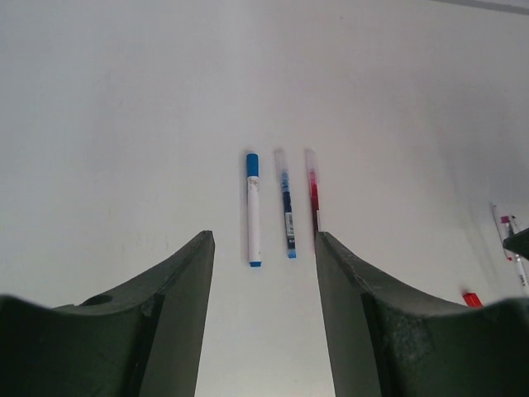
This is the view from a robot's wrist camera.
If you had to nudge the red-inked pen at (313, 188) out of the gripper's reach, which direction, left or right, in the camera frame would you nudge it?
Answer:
Right
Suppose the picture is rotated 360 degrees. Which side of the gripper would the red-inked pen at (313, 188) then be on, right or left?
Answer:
Right
